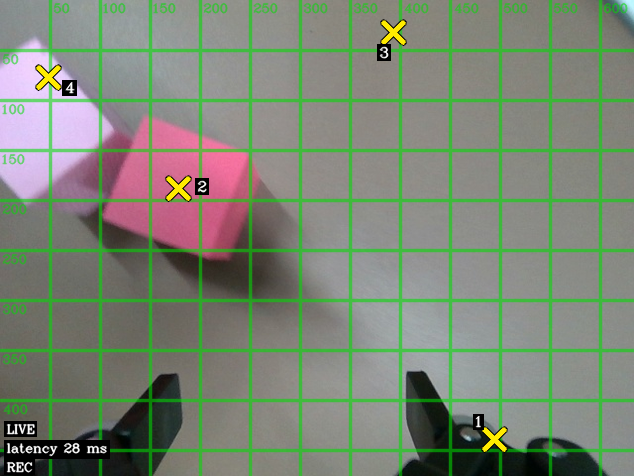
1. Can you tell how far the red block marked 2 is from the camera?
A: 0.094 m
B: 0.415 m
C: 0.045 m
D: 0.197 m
D
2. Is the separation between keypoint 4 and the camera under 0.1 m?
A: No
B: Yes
A
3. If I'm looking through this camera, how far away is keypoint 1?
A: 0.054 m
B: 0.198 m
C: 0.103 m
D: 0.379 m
C
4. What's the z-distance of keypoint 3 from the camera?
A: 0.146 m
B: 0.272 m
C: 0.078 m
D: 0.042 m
B
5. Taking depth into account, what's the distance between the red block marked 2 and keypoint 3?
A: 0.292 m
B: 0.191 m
B
